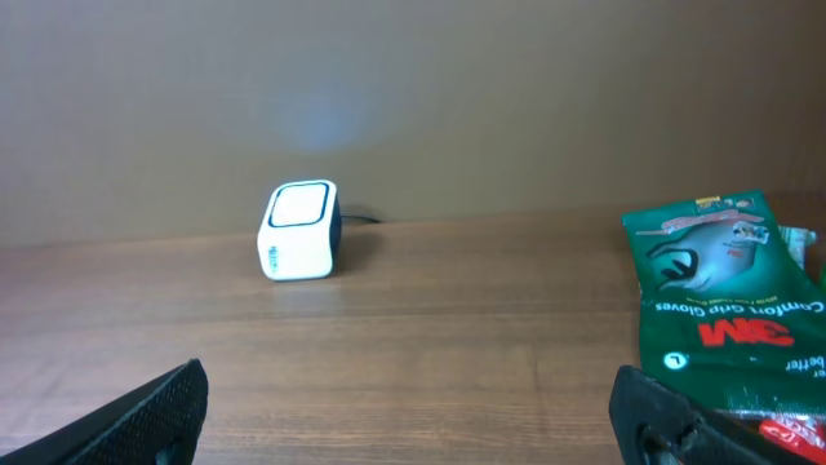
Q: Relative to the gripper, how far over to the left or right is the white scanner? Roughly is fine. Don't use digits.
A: Thirteen centimetres to the left
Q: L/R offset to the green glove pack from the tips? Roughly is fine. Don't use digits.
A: Twenty-seven centimetres to the right
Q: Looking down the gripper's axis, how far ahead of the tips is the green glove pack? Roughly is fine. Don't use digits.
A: Twenty-three centimetres
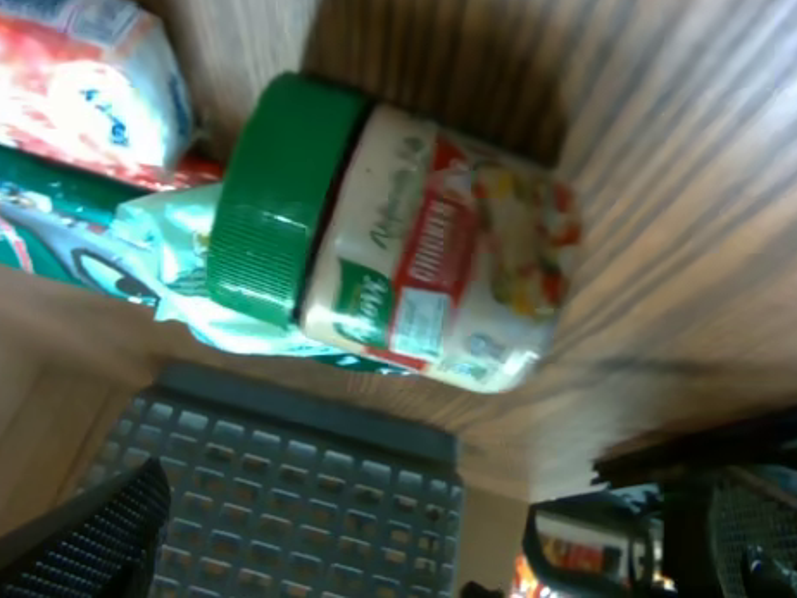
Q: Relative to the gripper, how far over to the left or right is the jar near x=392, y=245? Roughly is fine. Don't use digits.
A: One centimetre to the left
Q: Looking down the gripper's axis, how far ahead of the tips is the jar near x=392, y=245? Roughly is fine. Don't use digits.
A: Five centimetres
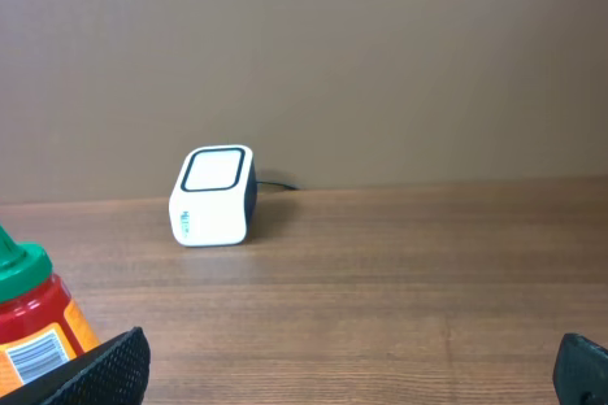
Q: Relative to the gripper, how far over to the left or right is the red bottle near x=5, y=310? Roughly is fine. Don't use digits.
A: Seventeen centimetres to the left
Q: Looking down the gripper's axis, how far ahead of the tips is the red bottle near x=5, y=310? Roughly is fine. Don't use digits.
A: Nine centimetres
